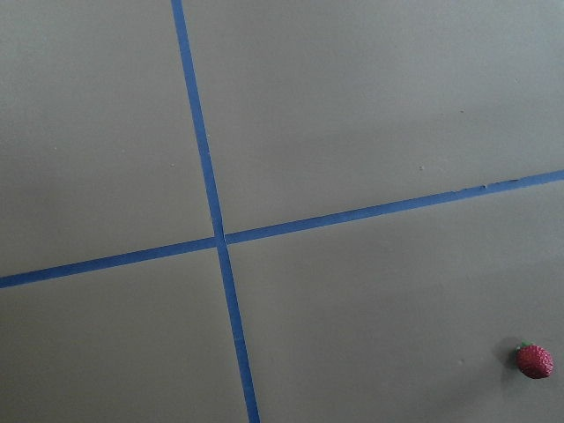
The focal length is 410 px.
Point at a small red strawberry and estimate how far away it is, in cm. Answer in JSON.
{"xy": [535, 363], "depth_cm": 37.2}
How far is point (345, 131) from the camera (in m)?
0.40
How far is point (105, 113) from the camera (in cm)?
38.5
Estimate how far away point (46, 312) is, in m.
0.37
